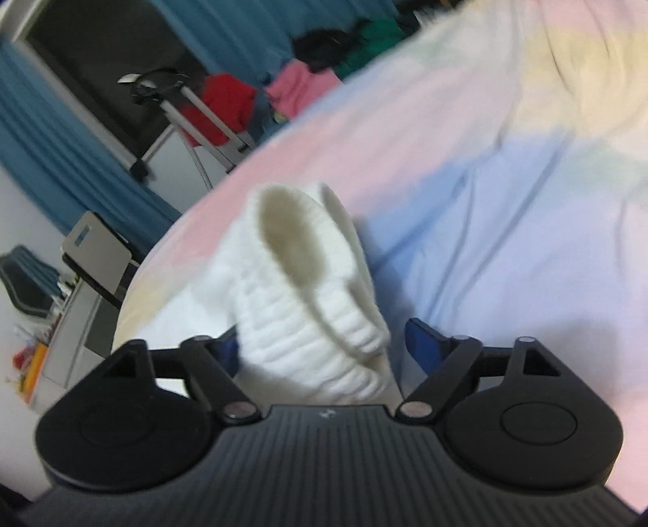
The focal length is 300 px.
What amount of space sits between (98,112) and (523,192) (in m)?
2.308

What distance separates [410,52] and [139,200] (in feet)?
6.013

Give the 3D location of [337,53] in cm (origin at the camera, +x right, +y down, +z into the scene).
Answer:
(3.3, -90.0, 110.9)

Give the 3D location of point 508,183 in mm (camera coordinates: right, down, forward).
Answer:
(132, -55, 190)

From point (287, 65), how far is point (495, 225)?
1.533 meters

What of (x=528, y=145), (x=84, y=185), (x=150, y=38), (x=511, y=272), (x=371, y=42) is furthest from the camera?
(x=84, y=185)

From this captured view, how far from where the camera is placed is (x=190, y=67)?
1.393 metres

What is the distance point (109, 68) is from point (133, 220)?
1.081 meters

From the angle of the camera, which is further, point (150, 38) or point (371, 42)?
point (150, 38)

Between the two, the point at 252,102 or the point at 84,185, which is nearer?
the point at 252,102

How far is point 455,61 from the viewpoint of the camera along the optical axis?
0.353m

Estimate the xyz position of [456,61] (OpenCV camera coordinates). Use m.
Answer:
(0.190, -0.293, 0.351)

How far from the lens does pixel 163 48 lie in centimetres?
127.9

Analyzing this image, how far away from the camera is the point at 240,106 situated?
122.6cm

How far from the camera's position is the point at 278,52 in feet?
4.348

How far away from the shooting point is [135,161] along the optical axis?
160.3 cm

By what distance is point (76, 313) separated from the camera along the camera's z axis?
44.13 inches

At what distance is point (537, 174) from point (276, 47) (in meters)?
1.631

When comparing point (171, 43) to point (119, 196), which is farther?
point (119, 196)

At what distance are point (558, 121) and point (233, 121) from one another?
53.73 inches

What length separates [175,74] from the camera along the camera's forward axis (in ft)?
3.527

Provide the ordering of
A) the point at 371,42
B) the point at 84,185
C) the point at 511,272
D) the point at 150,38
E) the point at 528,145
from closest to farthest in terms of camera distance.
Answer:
the point at 511,272, the point at 528,145, the point at 371,42, the point at 150,38, the point at 84,185

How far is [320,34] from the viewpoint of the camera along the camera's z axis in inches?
47.16
